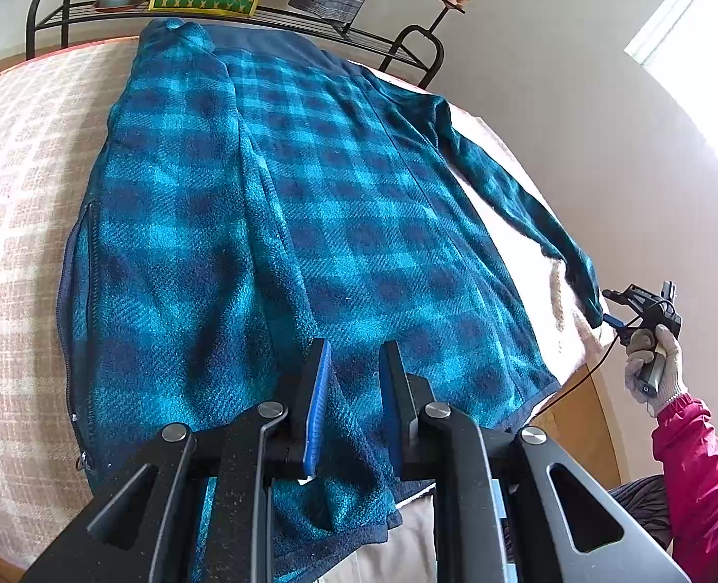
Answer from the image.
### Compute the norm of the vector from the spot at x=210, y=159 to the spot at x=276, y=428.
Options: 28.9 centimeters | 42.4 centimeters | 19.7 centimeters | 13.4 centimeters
19.7 centimeters

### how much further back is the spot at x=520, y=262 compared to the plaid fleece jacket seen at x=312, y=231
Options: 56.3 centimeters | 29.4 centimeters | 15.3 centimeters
15.3 centimeters

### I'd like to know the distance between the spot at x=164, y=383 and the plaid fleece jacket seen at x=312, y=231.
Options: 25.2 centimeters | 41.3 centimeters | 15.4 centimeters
15.4 centimeters

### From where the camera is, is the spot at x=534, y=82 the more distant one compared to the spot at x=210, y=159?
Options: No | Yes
Yes

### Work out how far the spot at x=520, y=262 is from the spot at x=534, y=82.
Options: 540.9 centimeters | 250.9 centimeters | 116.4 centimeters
116.4 centimeters

